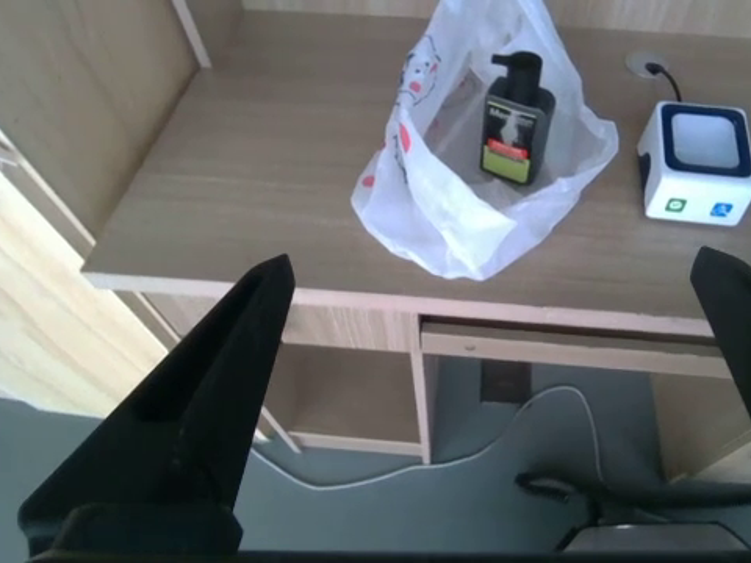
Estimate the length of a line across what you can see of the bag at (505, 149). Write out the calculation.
Physical span ≈ 18.4 cm
Edges: (399, 86), (579, 194)
Span in the image = √((579 − 399)² + (194 − 86)²) = 210 px
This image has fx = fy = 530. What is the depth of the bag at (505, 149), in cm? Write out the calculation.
Distance from the camera = focal length × physical span / span in the image = 530 × 18.4 / 210 = 46.4 cm
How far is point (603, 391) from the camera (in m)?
1.164
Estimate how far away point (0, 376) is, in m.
0.920
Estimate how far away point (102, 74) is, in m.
0.520
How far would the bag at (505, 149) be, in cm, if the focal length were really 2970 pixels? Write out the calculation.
Distance from the camera = focal length × physical span / span in the image = 2970 × 18.4 / 210 = 260.2 cm
